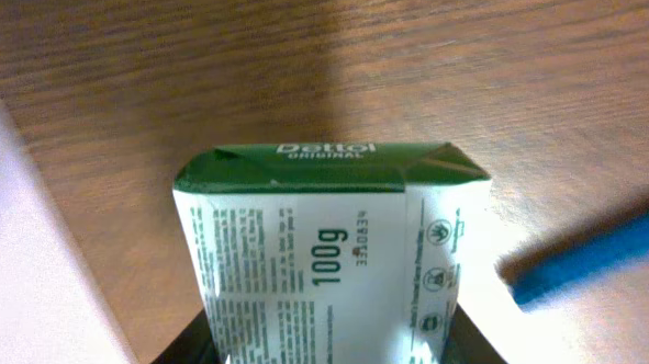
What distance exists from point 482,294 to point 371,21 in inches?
4.59

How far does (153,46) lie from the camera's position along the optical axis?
114 mm

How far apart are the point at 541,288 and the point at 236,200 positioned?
0.429 ft

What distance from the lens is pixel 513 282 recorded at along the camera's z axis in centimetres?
14.8

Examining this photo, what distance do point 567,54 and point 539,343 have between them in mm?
123

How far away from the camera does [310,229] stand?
6.1 centimetres

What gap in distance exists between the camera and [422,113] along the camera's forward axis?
0.123 m

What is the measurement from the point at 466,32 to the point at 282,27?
0.190ft

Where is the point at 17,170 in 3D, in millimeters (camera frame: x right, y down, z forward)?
(-109, -4, 121)

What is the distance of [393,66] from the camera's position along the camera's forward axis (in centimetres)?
11.7

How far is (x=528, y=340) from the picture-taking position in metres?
0.160

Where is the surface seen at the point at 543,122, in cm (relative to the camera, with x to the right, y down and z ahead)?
(7.5, -2.1, 12.4)

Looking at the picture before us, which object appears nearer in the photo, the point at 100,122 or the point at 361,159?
the point at 361,159

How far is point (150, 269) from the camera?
5.73 inches

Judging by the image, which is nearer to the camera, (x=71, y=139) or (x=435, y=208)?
(x=435, y=208)

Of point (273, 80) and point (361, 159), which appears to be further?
point (273, 80)

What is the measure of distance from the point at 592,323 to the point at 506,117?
0.104 m

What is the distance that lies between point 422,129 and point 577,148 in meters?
0.055

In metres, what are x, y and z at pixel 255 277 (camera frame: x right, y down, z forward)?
(-0.013, 0.018, 0.065)

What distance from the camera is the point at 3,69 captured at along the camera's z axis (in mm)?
116

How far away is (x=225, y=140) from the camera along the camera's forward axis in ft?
0.413
